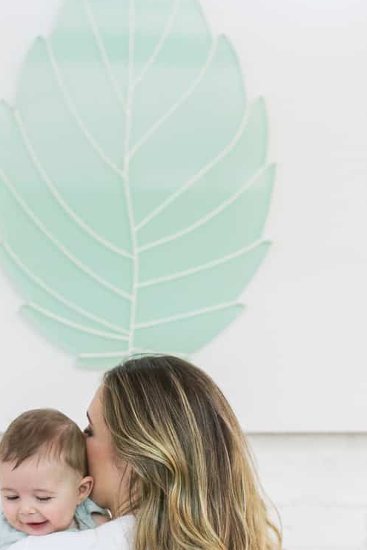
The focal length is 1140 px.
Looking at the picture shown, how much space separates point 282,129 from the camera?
8.02ft

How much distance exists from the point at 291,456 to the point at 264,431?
85 millimetres

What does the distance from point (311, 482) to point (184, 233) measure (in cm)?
58

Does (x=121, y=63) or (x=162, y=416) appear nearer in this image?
(x=162, y=416)

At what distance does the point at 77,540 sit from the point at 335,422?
1031 mm

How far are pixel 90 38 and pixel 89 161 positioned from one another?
0.26 m

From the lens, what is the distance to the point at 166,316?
2350 millimetres

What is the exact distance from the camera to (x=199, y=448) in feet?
4.82

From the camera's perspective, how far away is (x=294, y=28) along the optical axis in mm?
2480

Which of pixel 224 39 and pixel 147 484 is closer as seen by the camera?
pixel 147 484

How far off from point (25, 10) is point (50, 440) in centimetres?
120

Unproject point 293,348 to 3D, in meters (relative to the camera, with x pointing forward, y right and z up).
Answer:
(2.37, 0.23, -0.15)

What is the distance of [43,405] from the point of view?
2309mm

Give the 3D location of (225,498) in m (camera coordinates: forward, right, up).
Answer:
(1.47, 0.05, -0.29)

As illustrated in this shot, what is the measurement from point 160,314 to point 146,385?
2.79 feet

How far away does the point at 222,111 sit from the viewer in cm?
244

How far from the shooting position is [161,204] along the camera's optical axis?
2.39 meters

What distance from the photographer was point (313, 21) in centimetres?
248

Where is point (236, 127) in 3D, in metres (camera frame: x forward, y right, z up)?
(2.43, 0.11, 0.30)

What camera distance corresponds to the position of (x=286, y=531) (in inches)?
91.8
